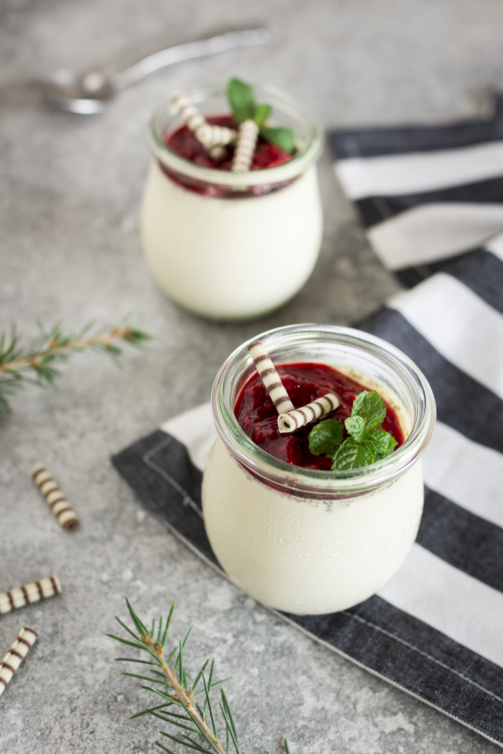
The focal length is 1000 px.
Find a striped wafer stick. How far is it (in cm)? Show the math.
Location: (270, 378)
Edges: (252, 342), (286, 410)
Size in pixels = √((286 − 252)² + (410 − 342)²) = 76 px
True size ≈ 2.2 cm
Depth = focal length × true size ÷ size in pixels = 1000 × 2.2 ÷ 76 = 28.9 cm
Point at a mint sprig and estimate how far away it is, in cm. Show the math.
Location: (358, 437)
Edges: (314, 455), (385, 414)
Size in pixels = √((385 − 314)² + (455 − 414)²) = 82 px
True size ≈ 2.3 cm
Depth = focal length × true size ÷ size in pixels = 1000 × 2.3 ÷ 82 = 28.0 cm
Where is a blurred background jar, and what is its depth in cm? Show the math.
Location: (232, 217)
Edges: (216, 319), (254, 88)
Size in pixels = √((254 − 216)² + (319 − 88)²) = 234 px
True size ≈ 9.2 cm
Depth = focal length × true size ÷ size in pixels = 1000 × 9.2 ÷ 234 = 39.3 cm
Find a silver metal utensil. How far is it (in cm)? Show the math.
Location: (108, 87)
Edges: (47, 100), (266, 30)
Size in pixels = √((266 − 47)² + (100 − 30)²) = 230 px
True size ≈ 12.4 cm
Depth = focal length × true size ÷ size in pixels = 1000 × 12.4 ÷ 230 = 53.9 cm
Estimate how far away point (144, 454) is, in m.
0.37
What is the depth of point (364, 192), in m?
0.49
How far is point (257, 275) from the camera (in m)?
0.40
